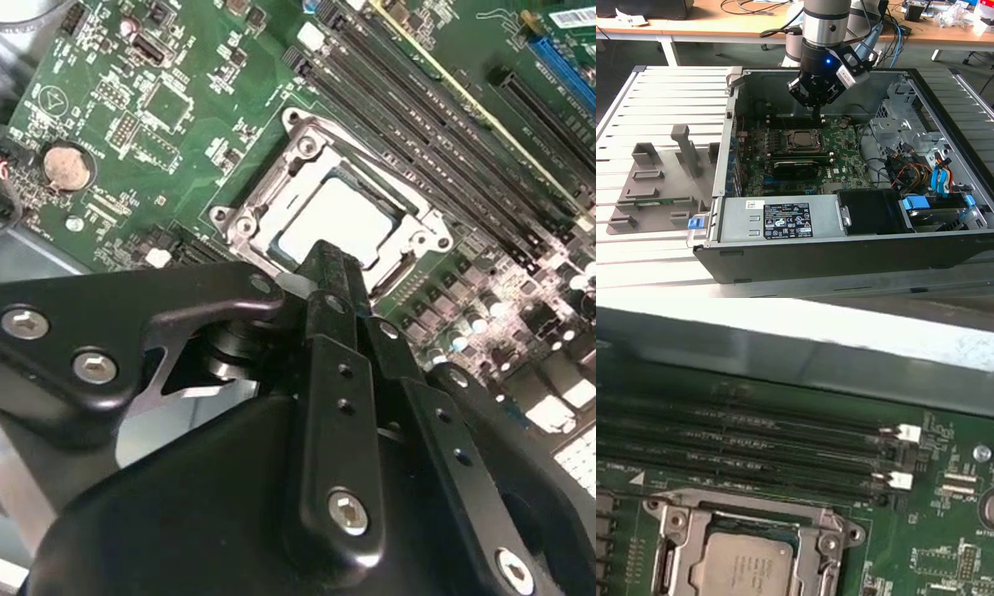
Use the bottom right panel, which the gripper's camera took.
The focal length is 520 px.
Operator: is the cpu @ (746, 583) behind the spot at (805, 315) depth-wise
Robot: Yes.
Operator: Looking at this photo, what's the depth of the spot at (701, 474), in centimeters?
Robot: 23.8 centimeters.
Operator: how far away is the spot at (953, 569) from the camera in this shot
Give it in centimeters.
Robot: 24.9 centimeters.
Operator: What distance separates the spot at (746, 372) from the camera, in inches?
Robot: 8.9 inches.
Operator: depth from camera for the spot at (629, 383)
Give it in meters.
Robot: 0.238 meters.
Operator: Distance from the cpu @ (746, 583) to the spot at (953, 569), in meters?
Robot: 0.099 meters.
